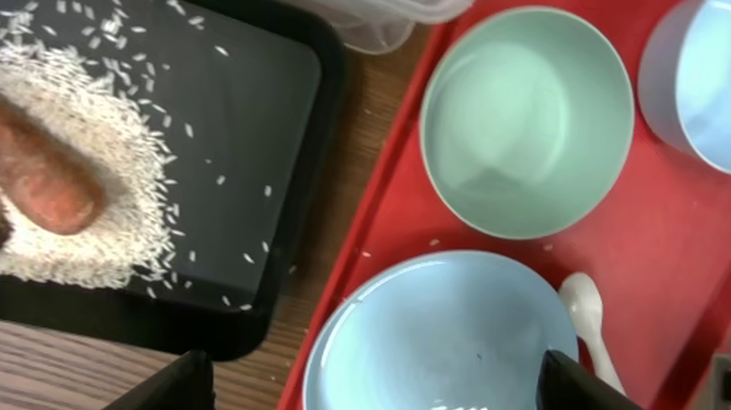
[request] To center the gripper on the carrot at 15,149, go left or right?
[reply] left
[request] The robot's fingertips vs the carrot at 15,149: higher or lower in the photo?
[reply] lower
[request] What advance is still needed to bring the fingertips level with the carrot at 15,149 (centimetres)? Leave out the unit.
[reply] 13.4
